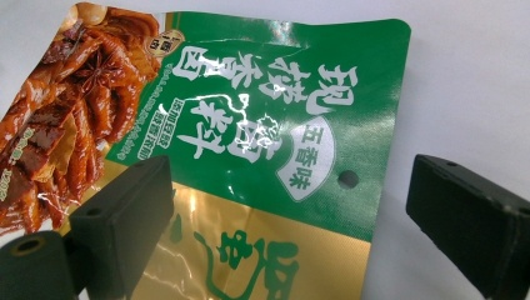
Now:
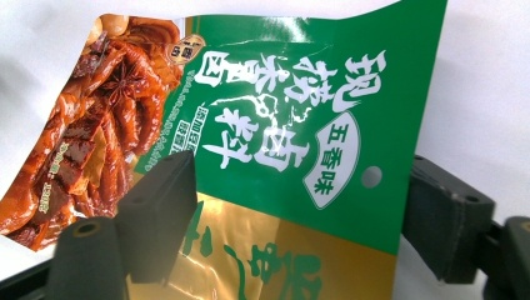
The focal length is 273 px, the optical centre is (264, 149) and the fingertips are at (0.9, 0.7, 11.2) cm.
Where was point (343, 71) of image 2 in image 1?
[316, 76]
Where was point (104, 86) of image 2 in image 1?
[77, 74]
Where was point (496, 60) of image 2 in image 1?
[444, 73]
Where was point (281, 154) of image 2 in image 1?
[252, 146]
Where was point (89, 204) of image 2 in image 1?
[54, 191]
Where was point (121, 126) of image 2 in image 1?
[94, 114]
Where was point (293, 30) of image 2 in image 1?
[270, 32]
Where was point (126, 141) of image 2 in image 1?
[99, 129]
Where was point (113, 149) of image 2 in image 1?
[83, 136]
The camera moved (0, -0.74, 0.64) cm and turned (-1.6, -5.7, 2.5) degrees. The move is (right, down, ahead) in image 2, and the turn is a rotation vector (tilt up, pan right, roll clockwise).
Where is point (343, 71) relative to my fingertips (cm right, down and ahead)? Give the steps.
Match in image 1: (316, 76)
Lens distortion: small
Without the rotation = (316, 76) rotated by (1.6, 5.7, -2.5) degrees = (342, 63)
Parallax in y = 63 - 71 = -8 px, too small to triangulate
Depth ≈ 12.8 cm
Right of the camera = (x - centre x) × depth / focal length = (343 - 264) × 12.8 / 273 = 3.7 cm
Down from the camera = (y - centre y) × depth / focal length = (71 - 149) × 12.8 / 273 = -3.7 cm
From the fingertips = (right, down, depth) - fingertips = (3.7, -3.7, 12.8) - (0.9, 0.7, 11.2) = (2.8, -4.4, 1.6) cm
Would the fingertips close on that exact spot? no
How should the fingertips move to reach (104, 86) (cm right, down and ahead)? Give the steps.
Match in image 1: (77, 74)
Lens distortion: small
Without the rotation = (77, 74) rotated by (1.6, 5.7, -2.5) degrees = (110, 78)
Parallax in y = 78 - 86 = -8 px, too small to triangulate
Depth ≈ 16.9 cm
Right of the camera = (x - centre x) × depth / focal length = (104 - 264) × 16.9 / 273 = -9.9 cm
Down from the camera = (y - centre y) × depth / focal length = (86 - 149) × 16.9 / 273 = -3.9 cm
From the fingertips = (right, down, depth) - fingertips = (-9.9, -3.9, 16.9) - (0.9, 0.7, 11.2) = (-10.8, -4.6, 5.7) cm
Would the fingertips close on that exact spot? no
